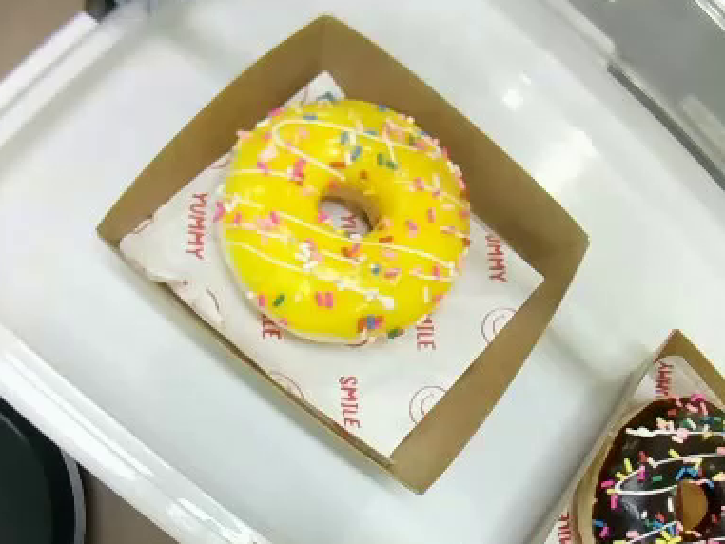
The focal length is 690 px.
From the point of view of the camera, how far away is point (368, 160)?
243mm

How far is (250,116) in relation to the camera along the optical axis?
0.866 feet

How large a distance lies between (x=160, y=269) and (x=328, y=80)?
103 mm

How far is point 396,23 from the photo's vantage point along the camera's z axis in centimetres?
31.4

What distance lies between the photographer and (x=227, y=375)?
9.69 inches

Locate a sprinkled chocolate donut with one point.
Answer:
(680, 501)

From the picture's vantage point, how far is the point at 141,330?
0.25 m

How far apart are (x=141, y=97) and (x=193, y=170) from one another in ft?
0.16

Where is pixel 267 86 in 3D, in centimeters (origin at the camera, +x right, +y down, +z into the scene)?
(-3.6, -7.3, 26.3)

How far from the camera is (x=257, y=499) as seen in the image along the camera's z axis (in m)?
0.23

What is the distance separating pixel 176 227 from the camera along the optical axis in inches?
9.86

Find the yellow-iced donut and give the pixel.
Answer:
(341, 248)

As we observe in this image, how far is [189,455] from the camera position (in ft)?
0.77

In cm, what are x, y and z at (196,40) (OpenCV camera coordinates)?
(-7.0, -10.2, 28.7)
